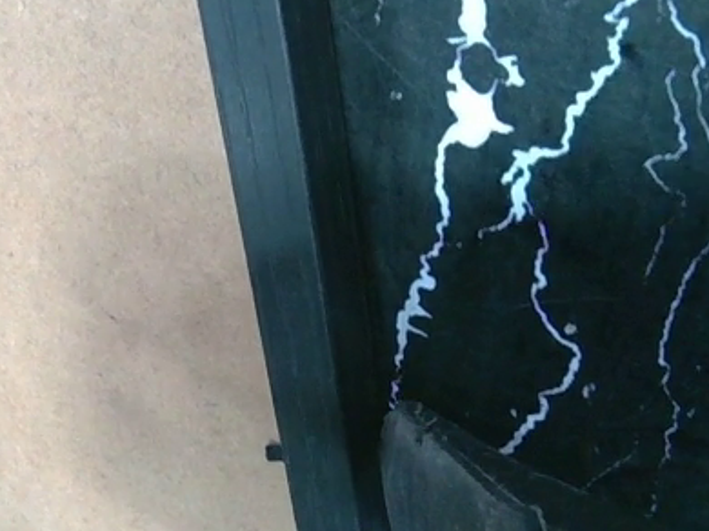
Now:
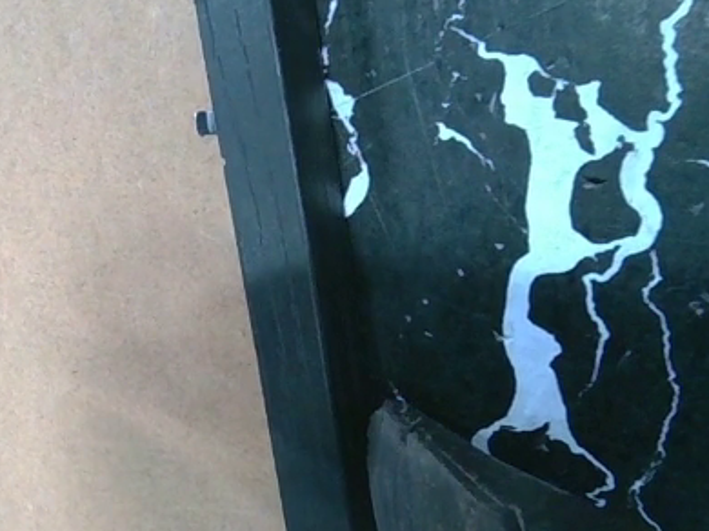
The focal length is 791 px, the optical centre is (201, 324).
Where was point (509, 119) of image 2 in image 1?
out of view
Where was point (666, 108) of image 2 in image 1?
out of view
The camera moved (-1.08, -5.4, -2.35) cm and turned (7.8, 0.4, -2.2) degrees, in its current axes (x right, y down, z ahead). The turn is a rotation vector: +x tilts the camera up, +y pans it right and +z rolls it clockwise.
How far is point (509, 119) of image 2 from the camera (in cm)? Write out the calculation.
In image 1: out of view, so can't triangulate
Depth by eye ≈ 12.4 cm
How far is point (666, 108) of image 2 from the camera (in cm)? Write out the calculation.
In image 1: out of view, so can't triangulate
Depth by eye ≈ 11.1 cm
